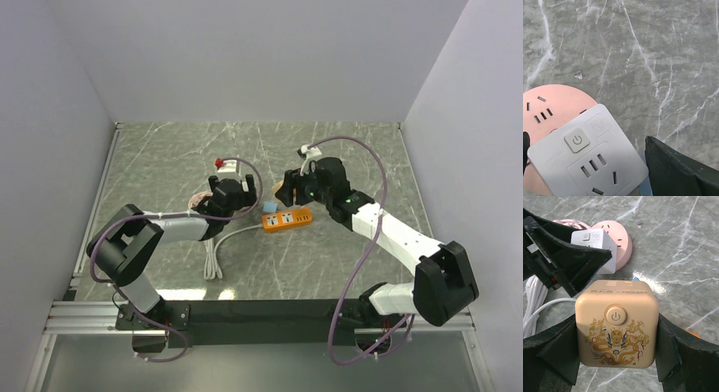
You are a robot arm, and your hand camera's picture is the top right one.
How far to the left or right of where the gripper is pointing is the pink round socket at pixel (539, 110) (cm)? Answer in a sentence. In the left-right direction, the pink round socket at pixel (539, 110) is displaced from the claw by 4.5 cm to the left.
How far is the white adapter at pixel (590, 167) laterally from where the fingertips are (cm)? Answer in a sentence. Laterally, the white adapter at pixel (590, 167) lies away from the gripper tips by 0.4 cm to the right.
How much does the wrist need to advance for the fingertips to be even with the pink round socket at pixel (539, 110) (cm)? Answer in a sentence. The along-axis distance from the fingertips to the pink round socket at pixel (539, 110) works out to 4.1 cm.
